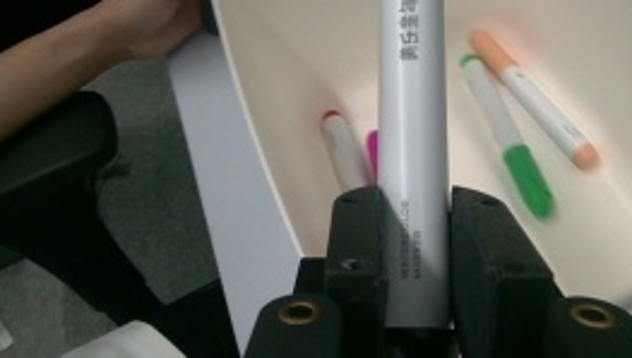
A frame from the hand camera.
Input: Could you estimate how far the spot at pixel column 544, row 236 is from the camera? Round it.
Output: From the lens, the spot at pixel column 544, row 236 is about 29 centimetres away.
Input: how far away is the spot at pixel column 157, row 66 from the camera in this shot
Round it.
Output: The spot at pixel column 157, row 66 has a depth from the camera of 165 centimetres.
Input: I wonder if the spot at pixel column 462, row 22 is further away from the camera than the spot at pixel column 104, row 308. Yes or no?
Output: no
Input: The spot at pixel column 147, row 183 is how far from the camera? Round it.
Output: Along the camera's viewing axis, the spot at pixel column 147, row 183 is 140 centimetres out.
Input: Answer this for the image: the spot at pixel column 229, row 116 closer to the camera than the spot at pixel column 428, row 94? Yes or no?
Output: no
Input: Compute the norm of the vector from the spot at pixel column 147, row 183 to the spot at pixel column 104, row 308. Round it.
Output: distance from the spot at pixel column 147, row 183 to the spot at pixel column 104, row 308 is roughly 82 centimetres
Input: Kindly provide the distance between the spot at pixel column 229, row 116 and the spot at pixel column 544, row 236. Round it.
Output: The spot at pixel column 229, row 116 and the spot at pixel column 544, row 236 sit about 26 centimetres from each other.
